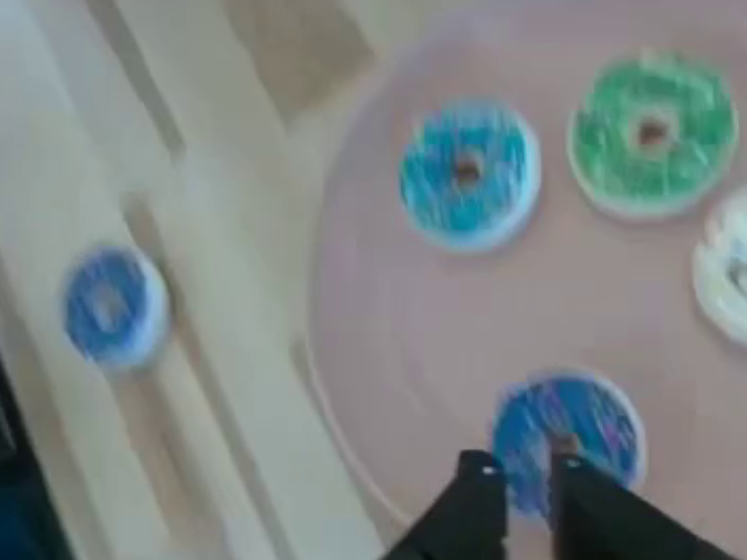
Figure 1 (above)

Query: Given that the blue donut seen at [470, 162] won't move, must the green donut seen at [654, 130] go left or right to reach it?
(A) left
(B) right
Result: A
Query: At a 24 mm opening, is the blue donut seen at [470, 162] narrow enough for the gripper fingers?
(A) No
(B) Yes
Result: A
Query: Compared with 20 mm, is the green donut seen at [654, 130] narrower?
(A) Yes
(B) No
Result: B
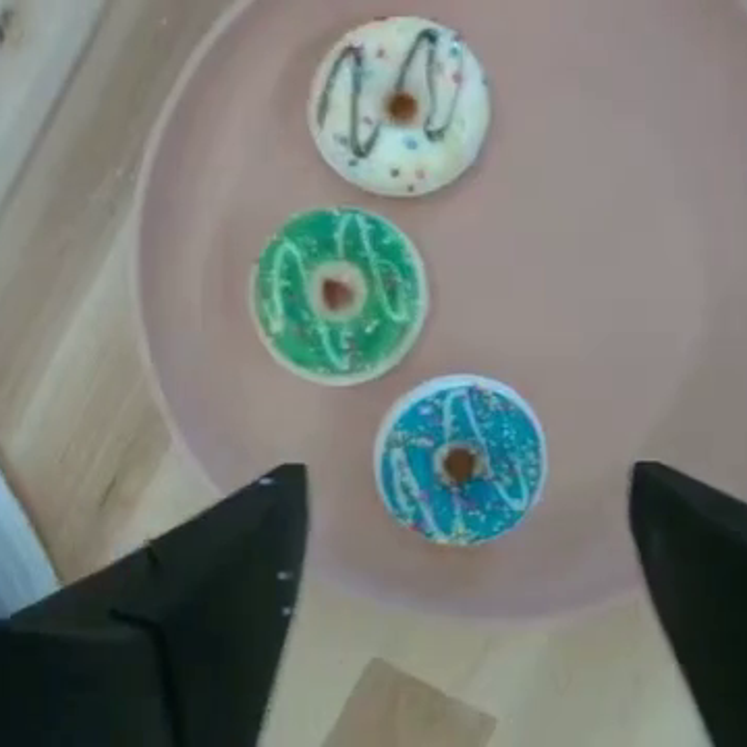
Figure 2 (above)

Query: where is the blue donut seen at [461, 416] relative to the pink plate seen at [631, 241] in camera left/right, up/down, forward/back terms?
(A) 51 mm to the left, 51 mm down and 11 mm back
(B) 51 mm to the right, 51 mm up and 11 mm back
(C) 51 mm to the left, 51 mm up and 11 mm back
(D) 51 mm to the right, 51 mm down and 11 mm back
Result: A
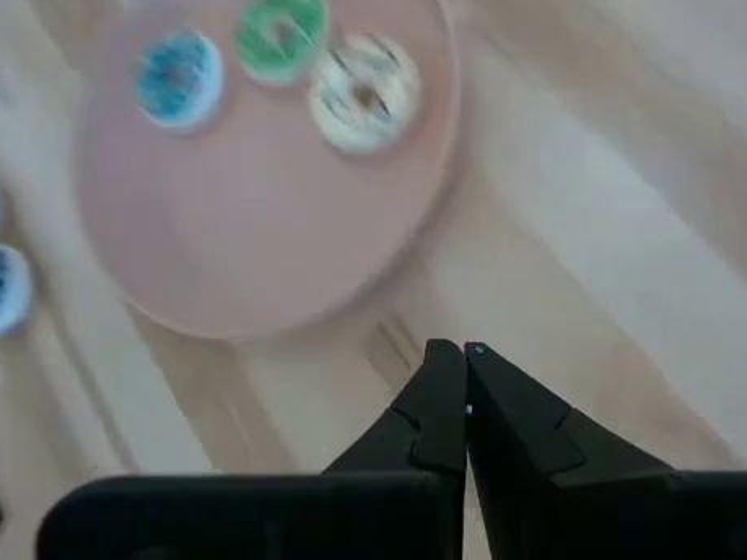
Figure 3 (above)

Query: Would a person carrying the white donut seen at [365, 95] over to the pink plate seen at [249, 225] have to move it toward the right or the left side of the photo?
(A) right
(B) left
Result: B
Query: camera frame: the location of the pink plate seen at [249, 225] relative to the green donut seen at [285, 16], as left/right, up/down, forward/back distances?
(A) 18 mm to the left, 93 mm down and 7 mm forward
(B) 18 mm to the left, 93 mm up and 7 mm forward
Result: A
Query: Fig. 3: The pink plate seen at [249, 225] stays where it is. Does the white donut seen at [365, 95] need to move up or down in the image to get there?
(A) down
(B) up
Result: A
